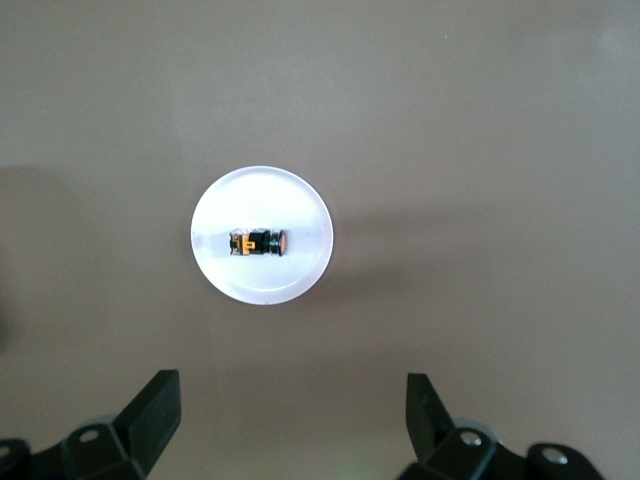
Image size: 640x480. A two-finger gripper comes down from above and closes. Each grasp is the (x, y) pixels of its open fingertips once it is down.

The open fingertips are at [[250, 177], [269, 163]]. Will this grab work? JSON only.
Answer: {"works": false, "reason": "slips"}

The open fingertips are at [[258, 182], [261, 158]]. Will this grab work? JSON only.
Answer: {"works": true}

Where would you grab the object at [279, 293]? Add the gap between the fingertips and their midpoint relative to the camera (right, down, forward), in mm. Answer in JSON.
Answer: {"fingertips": [[217, 160], [238, 202]], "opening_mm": 60, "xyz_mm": [-123, -78, 502]}

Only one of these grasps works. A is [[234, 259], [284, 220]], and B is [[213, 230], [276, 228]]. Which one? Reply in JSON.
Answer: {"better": "A", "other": "finger_hits_object"}

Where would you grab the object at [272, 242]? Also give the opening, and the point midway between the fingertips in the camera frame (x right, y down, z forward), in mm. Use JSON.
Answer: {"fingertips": [[259, 220], [260, 257]], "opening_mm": 50, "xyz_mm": [-83, -3, 514]}

